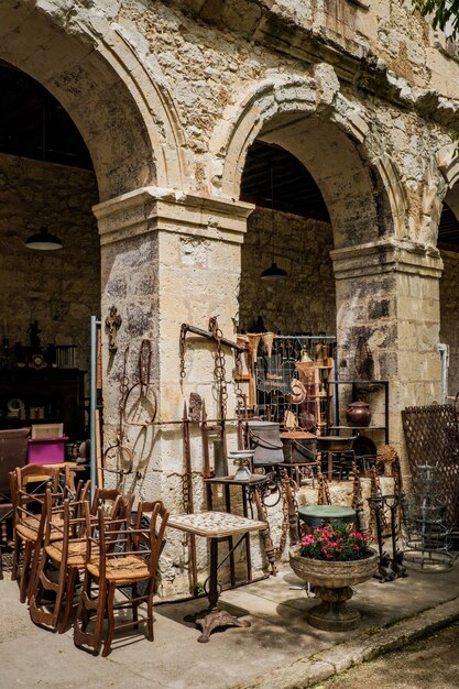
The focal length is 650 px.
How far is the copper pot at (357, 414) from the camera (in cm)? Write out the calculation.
Opposite edges: (358, 401), (358, 427)
True size ≈ 26.0 cm
Apparent size = 427 - 401 = 26 px
Distance = focal length · true size / apparent size = 650 · 26.0 / 26 = 650.0 cm
